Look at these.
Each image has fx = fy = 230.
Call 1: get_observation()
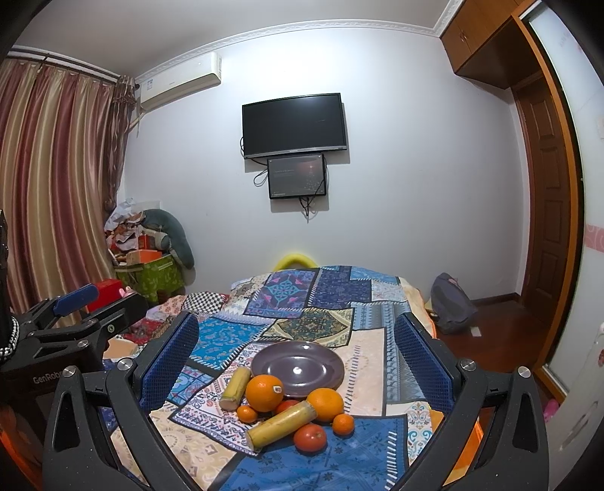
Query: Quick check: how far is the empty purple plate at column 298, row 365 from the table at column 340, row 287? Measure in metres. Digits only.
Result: 0.41
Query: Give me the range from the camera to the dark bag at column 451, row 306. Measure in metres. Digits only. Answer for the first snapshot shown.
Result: 1.34
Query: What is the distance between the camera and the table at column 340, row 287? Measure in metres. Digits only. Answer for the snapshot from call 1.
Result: 0.83
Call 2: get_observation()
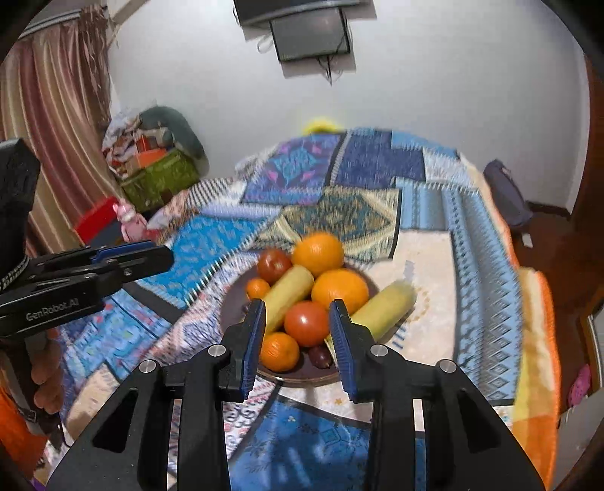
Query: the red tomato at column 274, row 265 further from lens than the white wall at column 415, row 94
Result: No.
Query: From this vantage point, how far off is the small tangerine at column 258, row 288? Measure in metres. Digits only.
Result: 0.27
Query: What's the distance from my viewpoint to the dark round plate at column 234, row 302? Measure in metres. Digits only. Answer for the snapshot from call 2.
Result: 0.28
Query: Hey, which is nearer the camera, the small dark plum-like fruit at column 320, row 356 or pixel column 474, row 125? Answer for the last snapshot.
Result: small dark plum-like fruit at column 320, row 356
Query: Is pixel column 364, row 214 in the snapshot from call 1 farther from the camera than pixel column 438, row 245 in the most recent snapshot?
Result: Yes.
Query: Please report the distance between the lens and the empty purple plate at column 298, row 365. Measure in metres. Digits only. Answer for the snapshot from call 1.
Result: 0.47
